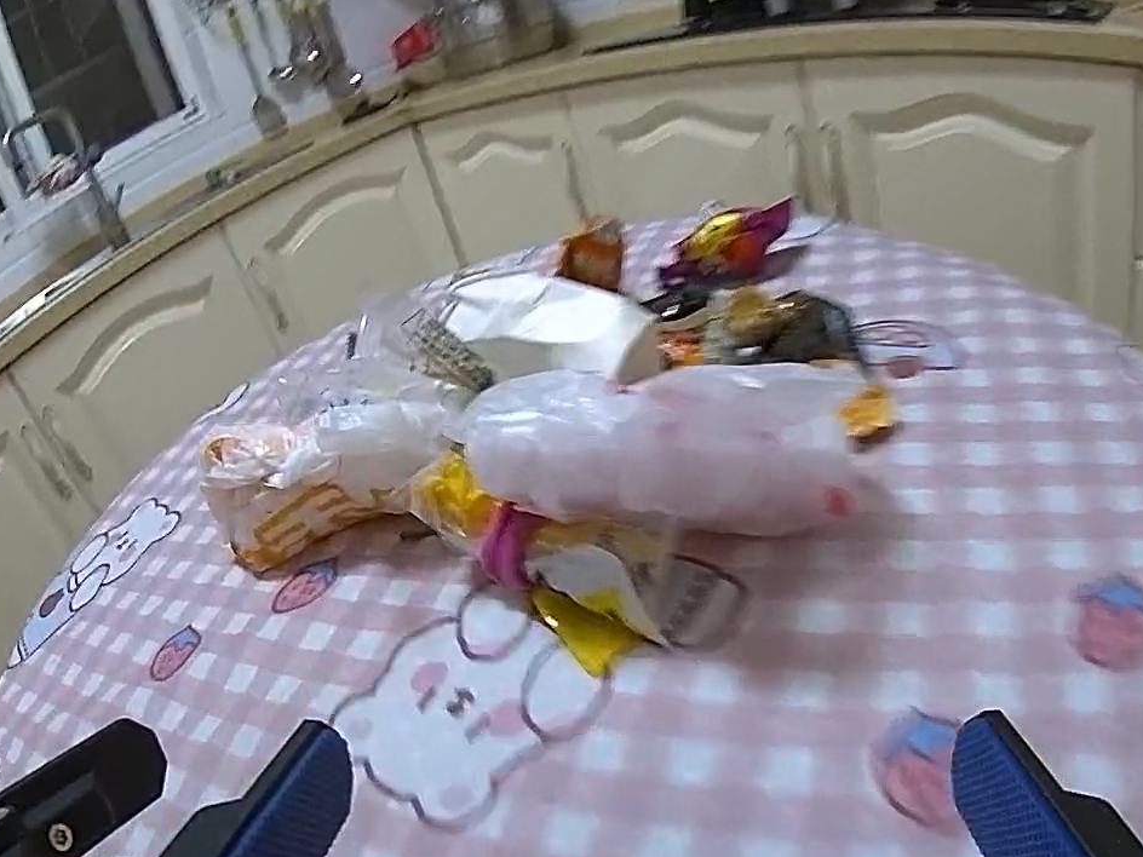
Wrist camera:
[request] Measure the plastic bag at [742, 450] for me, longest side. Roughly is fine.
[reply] Around 11 cm long.
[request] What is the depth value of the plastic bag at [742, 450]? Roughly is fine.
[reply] The depth is 19 cm.
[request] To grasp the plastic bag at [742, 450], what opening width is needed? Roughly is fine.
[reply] Looks like 4 cm.
